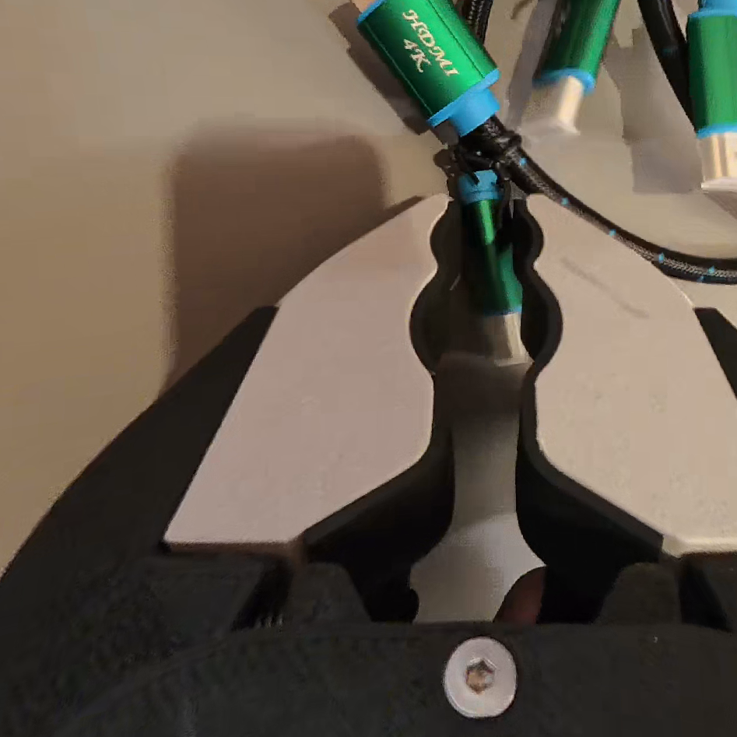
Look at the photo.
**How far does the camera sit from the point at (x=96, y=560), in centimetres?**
Roughly 7.4 centimetres.

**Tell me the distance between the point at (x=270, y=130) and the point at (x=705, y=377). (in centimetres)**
11.5 centimetres

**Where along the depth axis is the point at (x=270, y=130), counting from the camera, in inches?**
That's 5.9 inches.

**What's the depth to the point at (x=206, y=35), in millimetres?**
Depth: 149 millimetres.

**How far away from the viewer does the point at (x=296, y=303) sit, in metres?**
About 0.100 metres.

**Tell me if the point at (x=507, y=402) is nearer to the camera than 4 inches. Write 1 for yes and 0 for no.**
0

